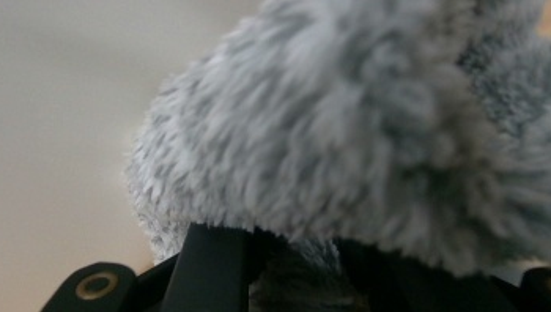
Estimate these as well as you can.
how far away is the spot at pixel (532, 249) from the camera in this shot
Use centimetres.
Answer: 6.2 centimetres
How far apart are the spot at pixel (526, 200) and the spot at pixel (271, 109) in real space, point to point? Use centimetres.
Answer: 4.7 centimetres
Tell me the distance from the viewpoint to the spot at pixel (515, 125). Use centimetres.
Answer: 6.5 centimetres
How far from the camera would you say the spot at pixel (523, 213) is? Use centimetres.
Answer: 6.1 centimetres
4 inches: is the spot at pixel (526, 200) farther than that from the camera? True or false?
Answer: false
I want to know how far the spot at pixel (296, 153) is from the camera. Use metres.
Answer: 0.061 metres
